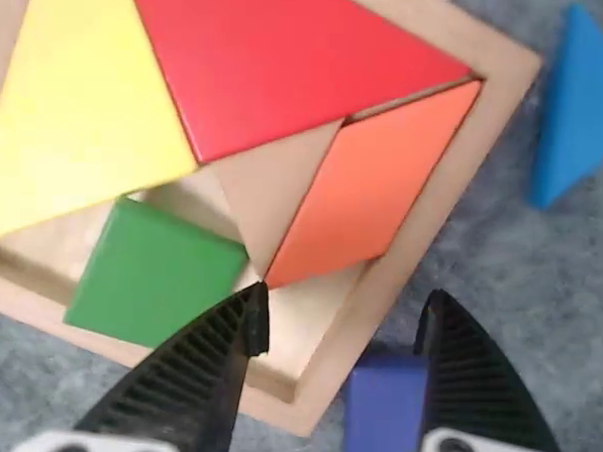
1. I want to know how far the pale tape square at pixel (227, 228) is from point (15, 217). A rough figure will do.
Pale tape square not found.
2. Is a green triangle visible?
No.
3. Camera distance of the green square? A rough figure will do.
12 cm.
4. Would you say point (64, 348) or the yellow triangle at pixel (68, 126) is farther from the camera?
Point (64, 348).
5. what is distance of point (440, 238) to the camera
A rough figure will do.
13 cm.
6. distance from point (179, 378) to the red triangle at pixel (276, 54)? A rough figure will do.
7 cm.
